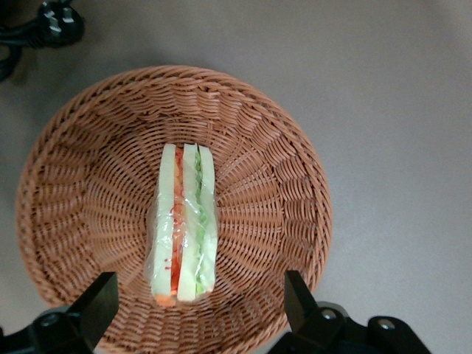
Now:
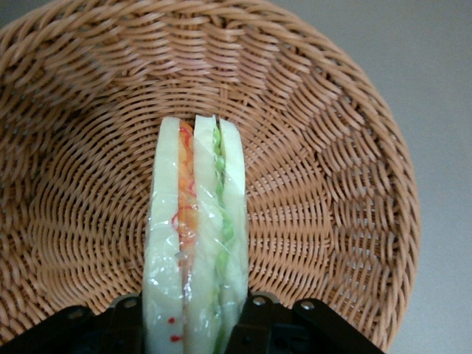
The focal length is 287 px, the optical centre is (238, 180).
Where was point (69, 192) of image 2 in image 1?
[109, 188]
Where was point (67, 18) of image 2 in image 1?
[113, 88]
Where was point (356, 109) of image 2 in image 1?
[290, 144]
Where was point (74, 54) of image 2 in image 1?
[116, 105]
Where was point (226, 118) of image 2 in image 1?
[211, 143]
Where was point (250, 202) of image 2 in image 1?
[226, 199]
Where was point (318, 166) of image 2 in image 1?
[274, 176]
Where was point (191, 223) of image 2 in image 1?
[181, 213]
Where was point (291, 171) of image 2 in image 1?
[255, 179]
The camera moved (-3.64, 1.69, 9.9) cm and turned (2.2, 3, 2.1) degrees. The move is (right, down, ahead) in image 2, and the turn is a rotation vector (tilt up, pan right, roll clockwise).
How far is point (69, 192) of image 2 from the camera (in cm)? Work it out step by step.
Same point in image 1: (109, 188)
Lens distortion: small
Without the rotation = (109, 188) rotated by (-2.2, -3, -2.1) degrees = (91, 205)
Shift in x = 91 - 69 = 22 px
Pixels from centre = 91 - 238 = -147 px
Depth = (focal length * move right - pixels from centre * move ahead) / shift = (287 * (-3.64) - (-147) * 9.9) / 22 = (-1044.68 - (-1455.3)) / 22 = 410.62 / 22 = 18.7 cm
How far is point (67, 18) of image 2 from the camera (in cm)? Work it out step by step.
Same point in image 1: (113, 88)
Lens distortion: small
Without the rotation = (113, 88) rotated by (-2.2, -3, -2.1) degrees = (93, 103)
Shift in y = 103 - 18 = 85 px
Pixels from centre = 103 - 180 = -77 px
Depth = (focal length * move down - pixels from centre * move ahead) / shift = (287 * 1.69 - (-77) * 9.9) / 85 = (485.03 - (-762.3)) / 85 = 1247.33 / 85 = 14.7 cm
